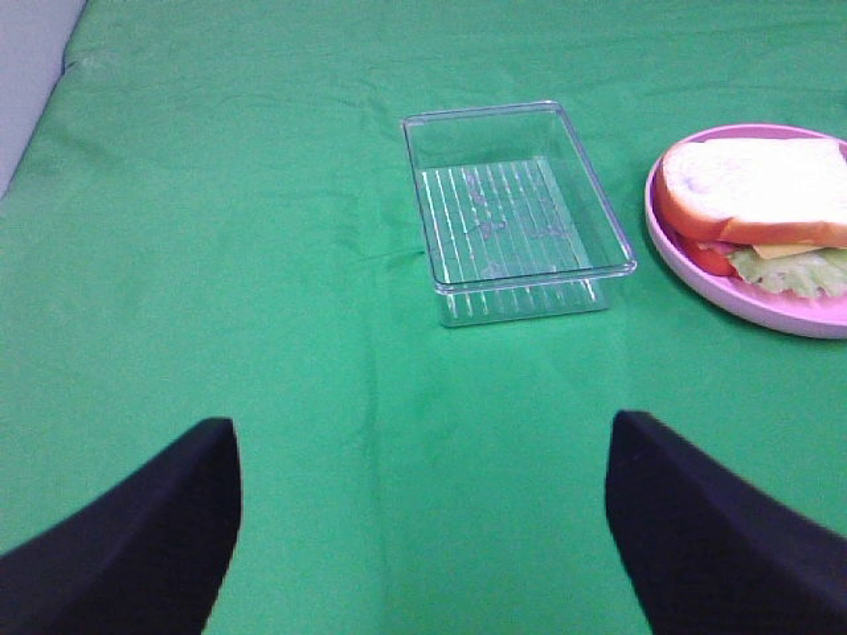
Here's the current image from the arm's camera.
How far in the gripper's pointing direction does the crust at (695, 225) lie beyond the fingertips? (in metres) 0.332 metres
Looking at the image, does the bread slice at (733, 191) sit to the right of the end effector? Yep
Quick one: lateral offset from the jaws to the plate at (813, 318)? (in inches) Right 9.9 inches
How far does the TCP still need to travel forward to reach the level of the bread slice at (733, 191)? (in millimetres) 345 millimetres
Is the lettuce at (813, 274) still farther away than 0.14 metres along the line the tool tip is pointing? Yep
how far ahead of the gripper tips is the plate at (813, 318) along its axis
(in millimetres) 278 millimetres
